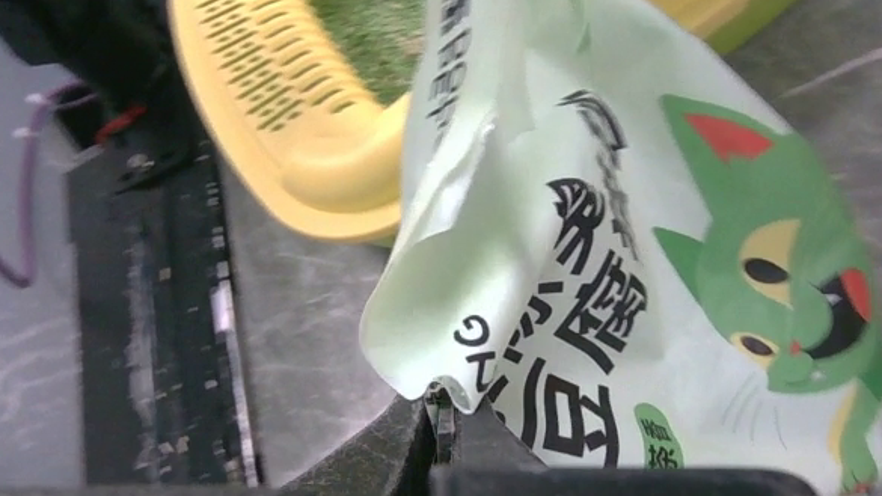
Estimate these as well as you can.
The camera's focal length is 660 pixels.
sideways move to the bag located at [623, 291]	0.042 meters right
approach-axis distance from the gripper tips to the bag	0.022 meters
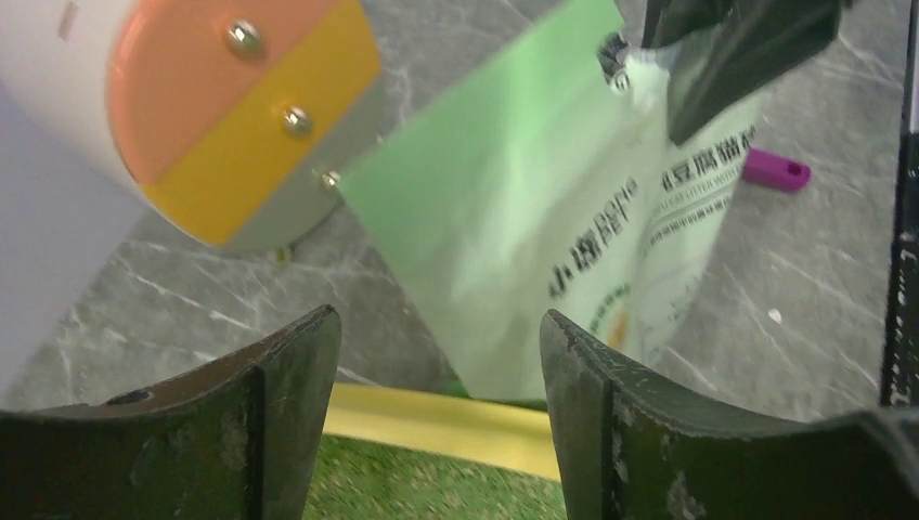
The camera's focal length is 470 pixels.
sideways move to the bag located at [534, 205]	0.032 meters right
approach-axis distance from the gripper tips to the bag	0.037 meters
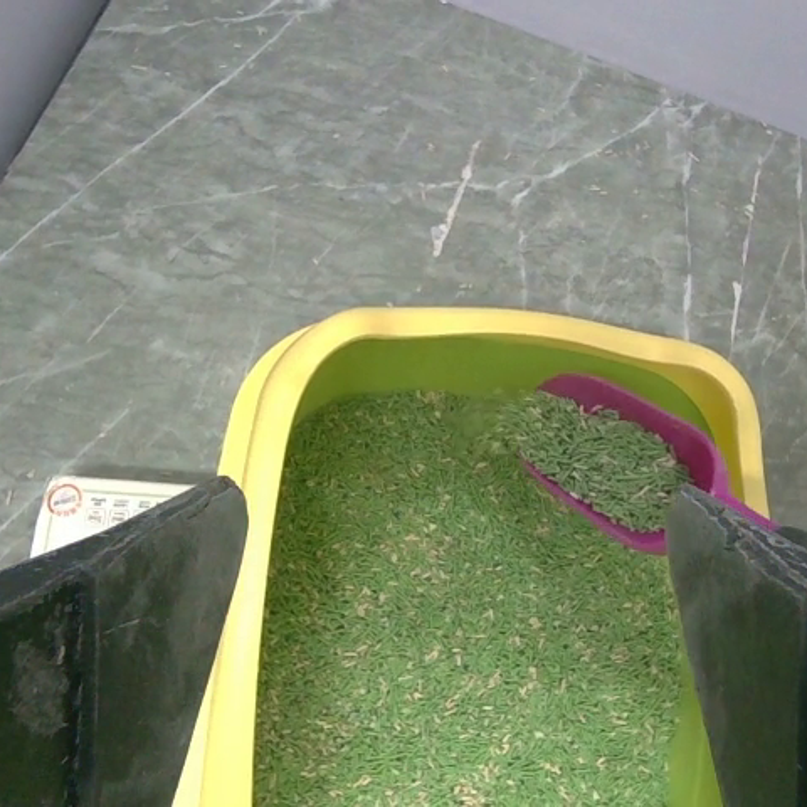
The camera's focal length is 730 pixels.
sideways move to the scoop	0.063 meters right
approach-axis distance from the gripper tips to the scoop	0.187 meters
